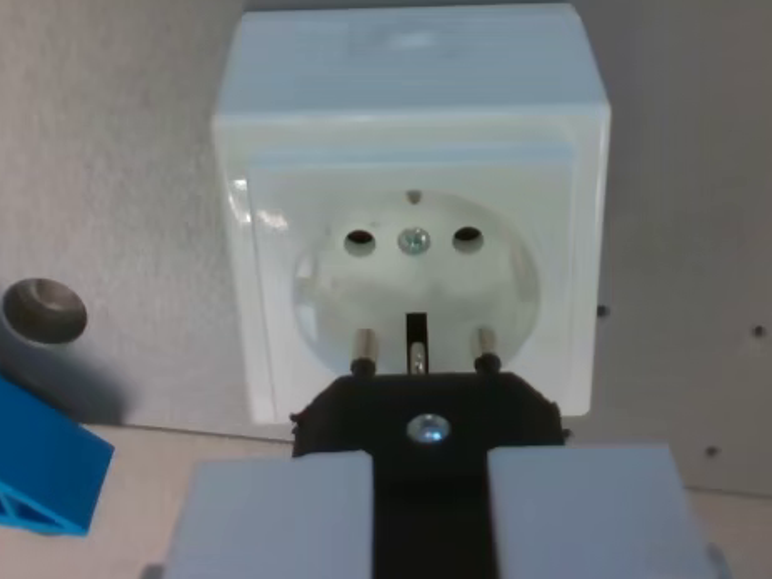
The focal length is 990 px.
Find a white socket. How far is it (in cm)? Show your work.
Location: (374, 127)
Opposite edges: (226, 219), (601, 207)
Size in pixels = sqrt((601 - 226)^2 + (219 - 207)^2) = 375 px
True size ≈ 5.9 cm
Distance from the camera = focal length * true size / size in pixels = 990 * 5.9 / 375 = 15.6 cm
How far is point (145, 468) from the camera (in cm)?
25.0
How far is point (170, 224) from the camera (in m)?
0.214
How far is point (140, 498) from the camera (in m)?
0.255
